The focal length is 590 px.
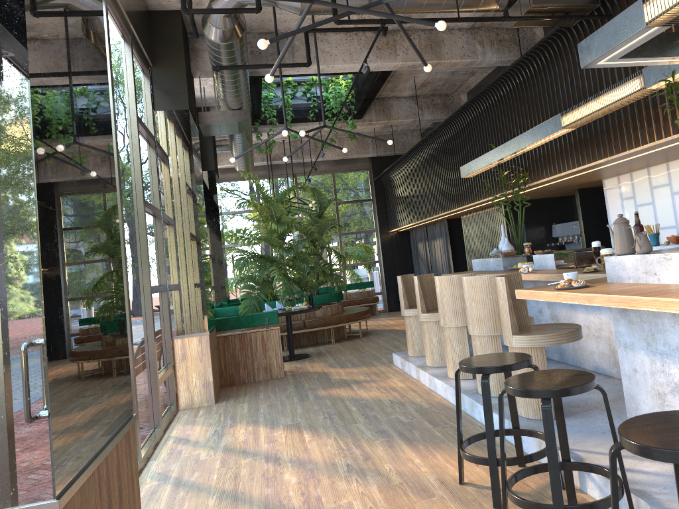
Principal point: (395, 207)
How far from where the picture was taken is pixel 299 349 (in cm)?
996

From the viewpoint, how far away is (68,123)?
81.5 inches

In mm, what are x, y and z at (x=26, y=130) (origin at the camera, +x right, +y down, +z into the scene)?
(-1076, -223, 1713)

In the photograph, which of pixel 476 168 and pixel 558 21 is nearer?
pixel 558 21

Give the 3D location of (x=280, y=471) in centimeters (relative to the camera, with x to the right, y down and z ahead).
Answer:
(-77, 178, 397)

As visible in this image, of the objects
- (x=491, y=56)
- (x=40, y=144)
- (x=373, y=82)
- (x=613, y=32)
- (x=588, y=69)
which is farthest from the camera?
(x=373, y=82)

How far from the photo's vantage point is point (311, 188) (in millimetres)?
11704

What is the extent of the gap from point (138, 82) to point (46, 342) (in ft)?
16.6

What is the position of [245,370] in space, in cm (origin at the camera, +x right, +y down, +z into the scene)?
(-189, 206, 743)

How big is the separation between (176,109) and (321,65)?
2.06 meters

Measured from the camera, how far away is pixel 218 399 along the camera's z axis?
6575mm

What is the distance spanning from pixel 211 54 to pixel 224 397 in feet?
12.4

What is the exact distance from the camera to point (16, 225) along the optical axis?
5.51 ft

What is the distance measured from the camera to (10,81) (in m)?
1.72

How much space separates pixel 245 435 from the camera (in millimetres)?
4984

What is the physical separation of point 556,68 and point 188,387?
5.27 metres

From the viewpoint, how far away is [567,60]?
6.24 meters

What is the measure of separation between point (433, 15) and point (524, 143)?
8.71 feet

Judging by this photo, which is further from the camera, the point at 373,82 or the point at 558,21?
the point at 373,82

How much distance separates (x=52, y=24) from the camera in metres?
1.99

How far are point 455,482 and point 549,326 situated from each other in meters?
1.35

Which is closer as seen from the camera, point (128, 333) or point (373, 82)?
point (128, 333)

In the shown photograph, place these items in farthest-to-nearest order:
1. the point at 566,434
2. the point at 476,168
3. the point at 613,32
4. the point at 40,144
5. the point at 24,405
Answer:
the point at 476,168, the point at 613,32, the point at 566,434, the point at 40,144, the point at 24,405
